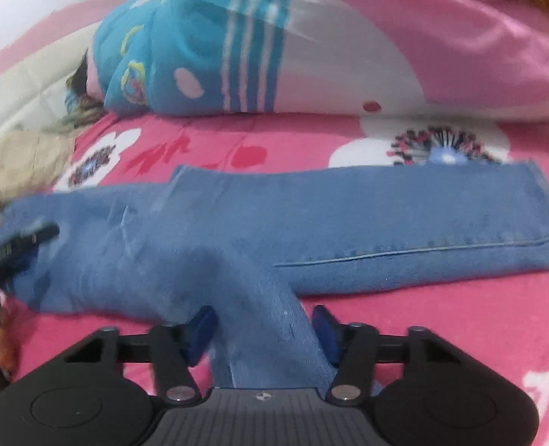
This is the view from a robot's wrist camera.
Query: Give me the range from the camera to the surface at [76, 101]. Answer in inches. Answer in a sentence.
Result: In this image, the depth of the surface at [76, 101] is roughly 33.7 inches.
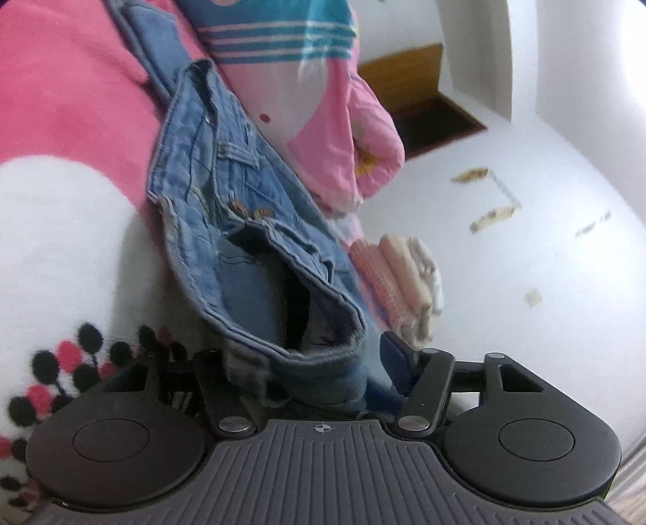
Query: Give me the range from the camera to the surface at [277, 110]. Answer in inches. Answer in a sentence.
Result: In this image, the depth of the surface at [277, 110] is roughly 19.5 inches.
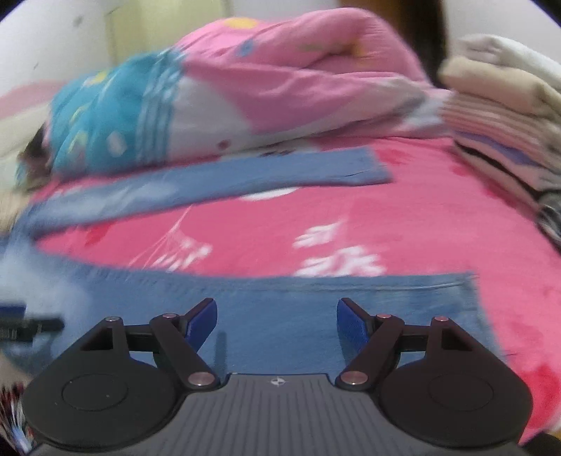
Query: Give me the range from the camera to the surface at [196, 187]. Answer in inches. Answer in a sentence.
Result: In this image, the depth of the surface at [196, 187] is roughly 15.5 inches.
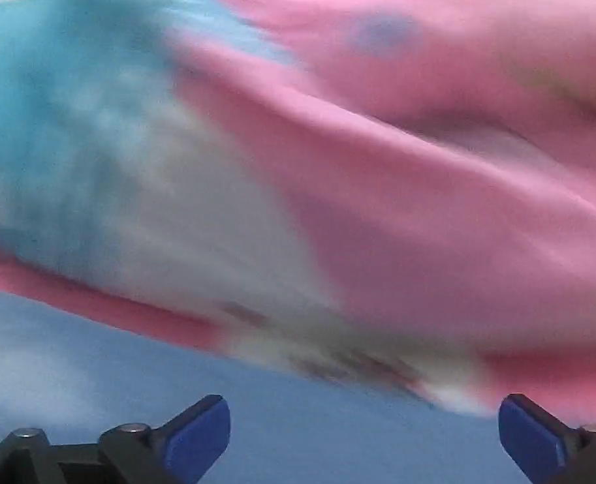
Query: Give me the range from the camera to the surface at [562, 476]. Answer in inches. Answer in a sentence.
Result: In this image, the depth of the surface at [562, 476] is roughly 2.7 inches.
